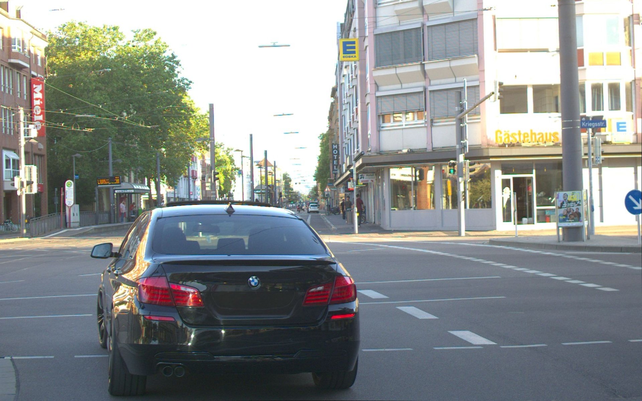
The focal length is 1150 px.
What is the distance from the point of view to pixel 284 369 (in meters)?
7.61

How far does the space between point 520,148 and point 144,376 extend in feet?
147

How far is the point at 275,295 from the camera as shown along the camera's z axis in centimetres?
764

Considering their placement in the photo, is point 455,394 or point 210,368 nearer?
point 210,368

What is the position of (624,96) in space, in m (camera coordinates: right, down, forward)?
(14.12, -4.60, 52.97)

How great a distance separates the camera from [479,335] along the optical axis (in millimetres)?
12657

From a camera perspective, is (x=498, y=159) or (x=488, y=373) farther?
(x=498, y=159)

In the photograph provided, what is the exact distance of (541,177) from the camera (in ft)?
172

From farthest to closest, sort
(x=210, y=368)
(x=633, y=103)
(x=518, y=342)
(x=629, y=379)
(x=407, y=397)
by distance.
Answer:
(x=633, y=103) > (x=518, y=342) > (x=629, y=379) > (x=407, y=397) > (x=210, y=368)

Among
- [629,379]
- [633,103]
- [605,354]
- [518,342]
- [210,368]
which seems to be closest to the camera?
[210,368]

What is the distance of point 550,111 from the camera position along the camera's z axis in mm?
52473

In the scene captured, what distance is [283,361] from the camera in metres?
7.59

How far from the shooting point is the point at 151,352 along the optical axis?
7.52 m

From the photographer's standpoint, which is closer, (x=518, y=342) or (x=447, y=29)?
(x=518, y=342)

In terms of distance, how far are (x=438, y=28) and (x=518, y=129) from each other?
6.50 meters

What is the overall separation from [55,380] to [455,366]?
3.50m

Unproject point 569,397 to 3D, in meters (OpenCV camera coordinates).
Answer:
(1.91, 1.52, 8.74)

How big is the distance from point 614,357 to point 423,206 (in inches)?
1773

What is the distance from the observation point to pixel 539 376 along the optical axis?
31.8 feet

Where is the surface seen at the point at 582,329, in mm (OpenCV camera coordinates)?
(2981, 1500, 12957)

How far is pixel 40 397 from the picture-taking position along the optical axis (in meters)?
8.62

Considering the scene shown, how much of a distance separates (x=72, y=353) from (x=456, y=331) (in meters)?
4.36

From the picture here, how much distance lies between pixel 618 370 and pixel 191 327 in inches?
172
